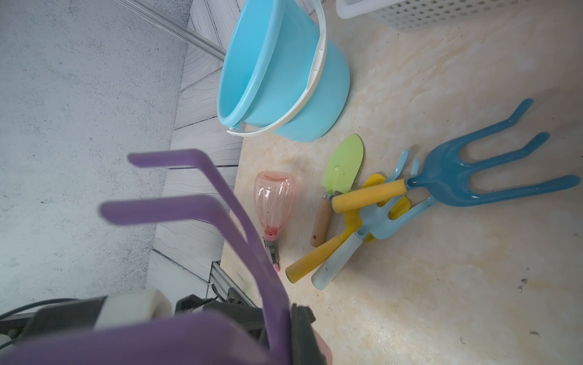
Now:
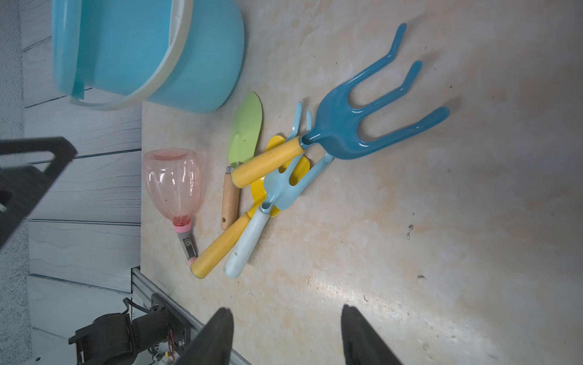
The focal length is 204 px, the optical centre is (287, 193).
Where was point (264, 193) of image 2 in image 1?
[360, 221]
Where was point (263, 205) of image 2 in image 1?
[359, 232]
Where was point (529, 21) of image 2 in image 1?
out of view
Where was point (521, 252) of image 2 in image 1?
out of view
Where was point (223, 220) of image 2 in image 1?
[314, 237]
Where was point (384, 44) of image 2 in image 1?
[503, 110]
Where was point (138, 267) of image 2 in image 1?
[217, 262]
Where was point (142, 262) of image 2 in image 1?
[223, 259]
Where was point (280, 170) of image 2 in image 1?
[378, 204]
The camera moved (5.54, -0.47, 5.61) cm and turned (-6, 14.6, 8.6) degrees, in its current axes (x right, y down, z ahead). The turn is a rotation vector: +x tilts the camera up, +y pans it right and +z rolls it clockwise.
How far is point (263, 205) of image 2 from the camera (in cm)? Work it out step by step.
Same point in image 1: (359, 232)
Lens distortion: small
Without the rotation = (359, 232) rotated by (6, -14.6, -8.6) degrees = (307, 202)
Disparity in x = 307 - 263 = 44 px
Pixels from centre = 307 - 287 = 20 px
Depth = (focal length * move right - pixels from centre * move ahead) / disparity = (204 * 5.54 - 20 * 5.61) / 44 = (1130.16 - 112.2) / 44 = 1017.96 / 44 = 23.1 cm
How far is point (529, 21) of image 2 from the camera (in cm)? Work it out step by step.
Same point in image 1: out of view, so can't triangulate
Depth: about 12.3 cm
